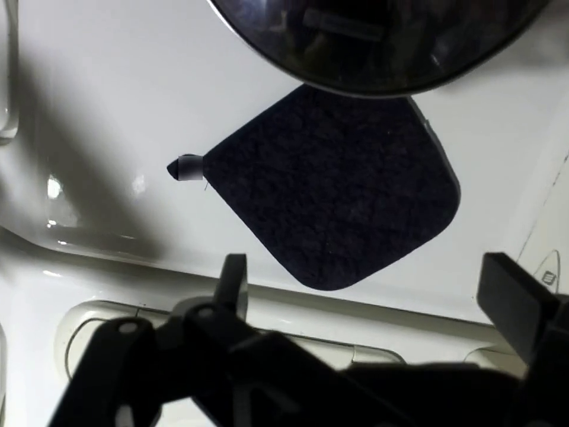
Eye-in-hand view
Which is further off, the point at 64,216 or the point at 536,289? -> point at 64,216
What depth would a depth sensor at the camera report for the black pot holder @ 332,189 in cm? -> 35.2
Given the point at 254,340 and the point at 492,223, return the one farther from the camera. -> point at 492,223
